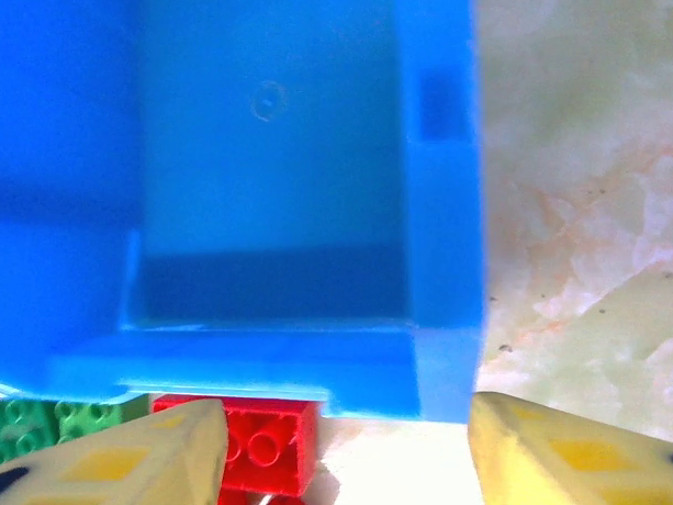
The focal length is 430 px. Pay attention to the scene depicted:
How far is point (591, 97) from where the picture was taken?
156mm

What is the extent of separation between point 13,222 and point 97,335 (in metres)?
0.053

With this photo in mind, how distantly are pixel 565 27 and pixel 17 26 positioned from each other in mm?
195

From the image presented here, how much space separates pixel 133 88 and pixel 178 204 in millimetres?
56

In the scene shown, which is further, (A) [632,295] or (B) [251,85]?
(B) [251,85]

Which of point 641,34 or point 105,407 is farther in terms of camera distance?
point 105,407

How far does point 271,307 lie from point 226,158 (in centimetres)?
6.8

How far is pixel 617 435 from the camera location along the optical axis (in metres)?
0.069

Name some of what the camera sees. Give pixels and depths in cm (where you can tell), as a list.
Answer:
- red lego (265, 440): 16.6 cm
- tray wall (440, 204)

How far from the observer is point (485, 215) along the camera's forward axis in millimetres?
165

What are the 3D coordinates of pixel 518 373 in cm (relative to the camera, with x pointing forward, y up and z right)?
(16.2, -4.6, 6.9)

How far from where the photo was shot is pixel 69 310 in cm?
15.4

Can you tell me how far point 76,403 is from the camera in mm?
183

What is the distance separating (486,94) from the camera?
16.5cm

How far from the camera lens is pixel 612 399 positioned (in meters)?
0.154

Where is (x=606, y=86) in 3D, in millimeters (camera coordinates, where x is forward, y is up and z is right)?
(155, 61, 99)

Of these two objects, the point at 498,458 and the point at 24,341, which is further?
the point at 24,341

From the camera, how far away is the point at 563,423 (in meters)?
0.074
